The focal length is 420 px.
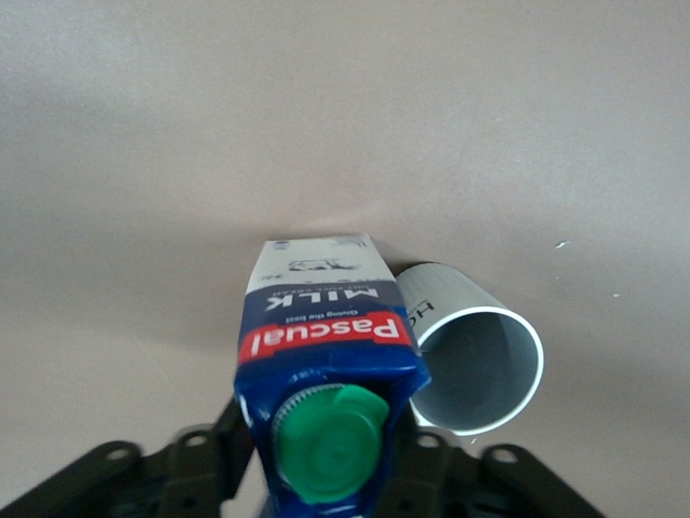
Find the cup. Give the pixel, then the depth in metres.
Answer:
(475, 367), 0.276 metres

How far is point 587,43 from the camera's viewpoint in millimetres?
276

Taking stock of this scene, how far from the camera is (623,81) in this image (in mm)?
286

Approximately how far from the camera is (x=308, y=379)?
12.6 cm

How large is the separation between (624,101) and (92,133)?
356 mm

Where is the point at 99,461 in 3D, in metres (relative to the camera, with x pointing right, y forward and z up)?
(-0.063, 0.104, -0.050)

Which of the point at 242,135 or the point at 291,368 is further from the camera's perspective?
the point at 242,135

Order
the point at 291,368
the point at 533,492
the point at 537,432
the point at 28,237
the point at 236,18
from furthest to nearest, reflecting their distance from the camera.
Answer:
the point at 537,432 > the point at 28,237 > the point at 236,18 > the point at 291,368 > the point at 533,492

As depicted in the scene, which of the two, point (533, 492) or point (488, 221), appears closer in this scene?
point (533, 492)

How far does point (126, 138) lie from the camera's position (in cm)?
26.1

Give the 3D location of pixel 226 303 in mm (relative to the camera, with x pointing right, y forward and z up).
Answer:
(-86, 297, -28)

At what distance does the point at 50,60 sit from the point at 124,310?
160mm

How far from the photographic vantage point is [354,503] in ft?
0.438

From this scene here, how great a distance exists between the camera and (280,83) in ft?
0.860

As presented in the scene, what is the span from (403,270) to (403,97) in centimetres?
11.8

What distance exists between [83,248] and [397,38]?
0.246 meters

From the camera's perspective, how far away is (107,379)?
11.90 inches

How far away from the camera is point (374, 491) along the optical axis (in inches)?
5.27

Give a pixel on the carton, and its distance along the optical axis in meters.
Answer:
(323, 336), 0.141 meters
